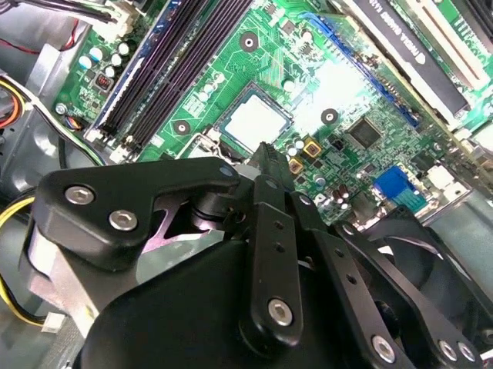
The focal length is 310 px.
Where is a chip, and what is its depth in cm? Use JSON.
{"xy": [362, 132], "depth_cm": 22.0}
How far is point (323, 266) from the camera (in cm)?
9.1
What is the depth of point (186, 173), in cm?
10.3
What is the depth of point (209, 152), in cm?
22.7
